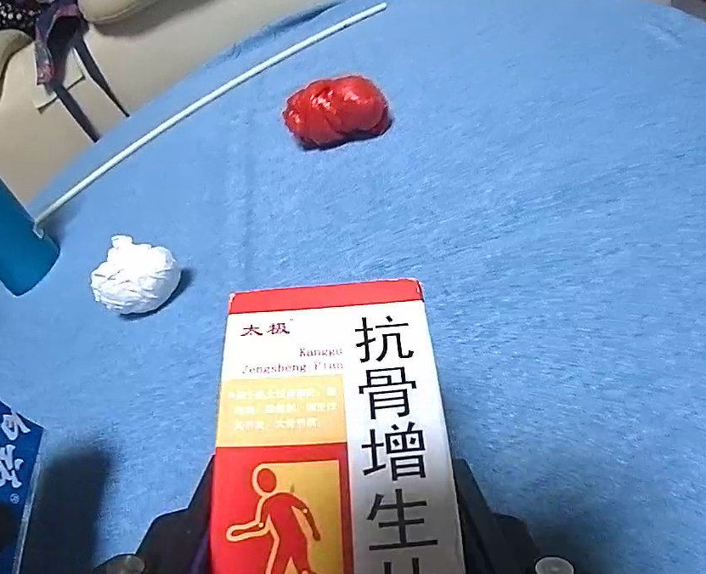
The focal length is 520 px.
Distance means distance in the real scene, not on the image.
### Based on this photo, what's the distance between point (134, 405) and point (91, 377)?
That's roughly 52mm.

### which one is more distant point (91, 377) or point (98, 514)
Point (91, 377).

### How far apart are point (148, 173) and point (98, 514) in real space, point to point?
approx 356mm

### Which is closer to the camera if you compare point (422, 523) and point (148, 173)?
Point (422, 523) is in front.

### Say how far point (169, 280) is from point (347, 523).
Best guess: 242mm.

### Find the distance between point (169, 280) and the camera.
297mm, roughly.

